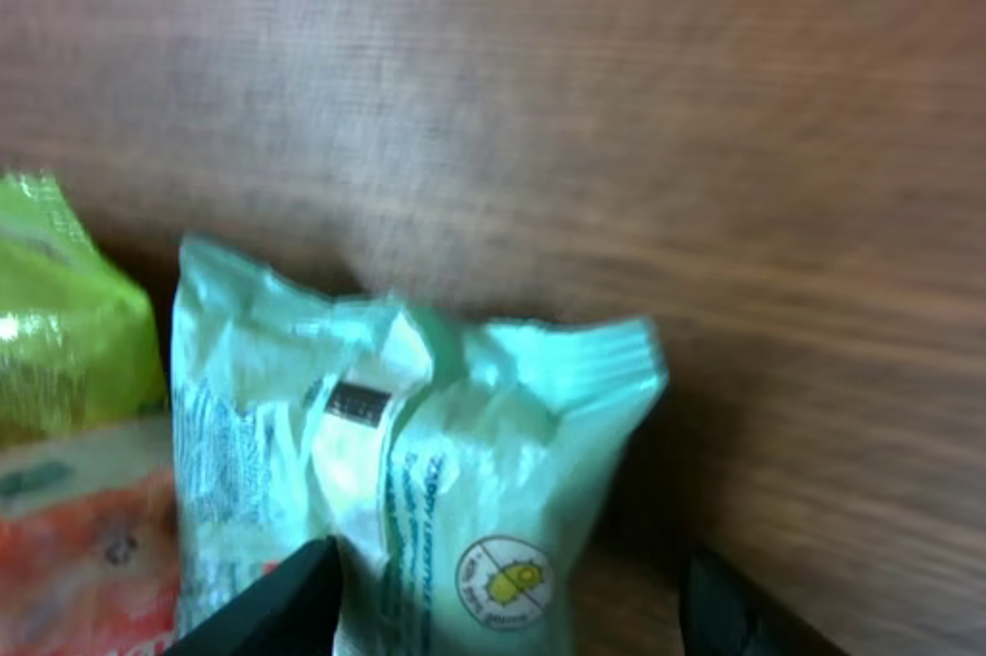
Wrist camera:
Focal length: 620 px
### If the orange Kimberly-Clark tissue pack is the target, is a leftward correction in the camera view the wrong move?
No

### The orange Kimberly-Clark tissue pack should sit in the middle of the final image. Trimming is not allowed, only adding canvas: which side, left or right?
Left

